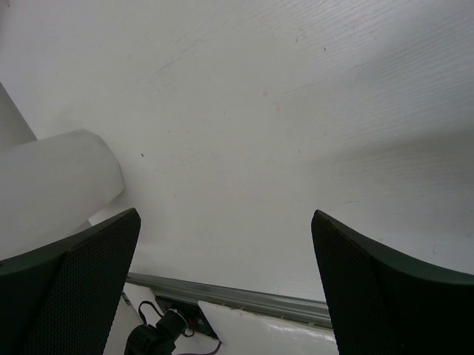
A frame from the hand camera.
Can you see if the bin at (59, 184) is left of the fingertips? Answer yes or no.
yes
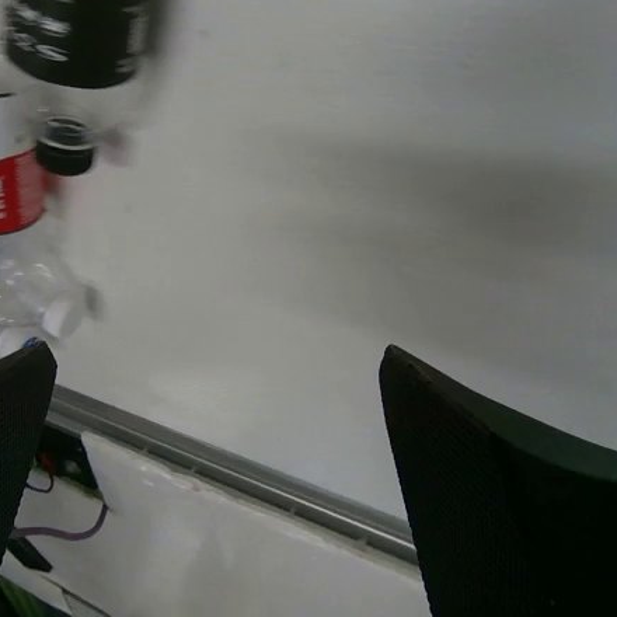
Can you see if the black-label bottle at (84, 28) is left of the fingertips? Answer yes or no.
yes
